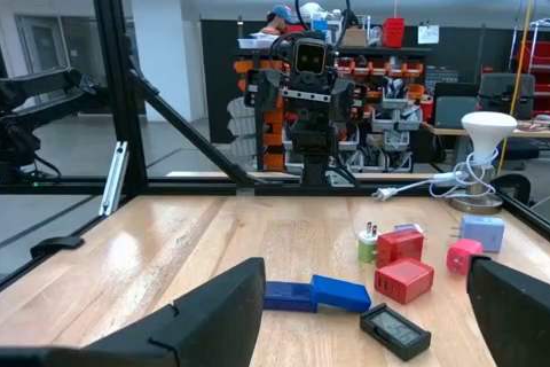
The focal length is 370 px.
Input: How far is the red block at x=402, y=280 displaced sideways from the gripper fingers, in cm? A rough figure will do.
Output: From here, 7 centimetres to the right.
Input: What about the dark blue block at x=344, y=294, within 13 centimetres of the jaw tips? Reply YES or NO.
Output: NO.
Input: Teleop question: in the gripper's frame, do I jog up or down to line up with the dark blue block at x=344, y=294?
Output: You'd move down.
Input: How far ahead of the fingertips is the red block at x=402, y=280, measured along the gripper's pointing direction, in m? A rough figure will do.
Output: Around 0.26 metres forward.
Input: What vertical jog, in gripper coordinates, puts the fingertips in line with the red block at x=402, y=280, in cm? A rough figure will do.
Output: Shift 16 centimetres down.
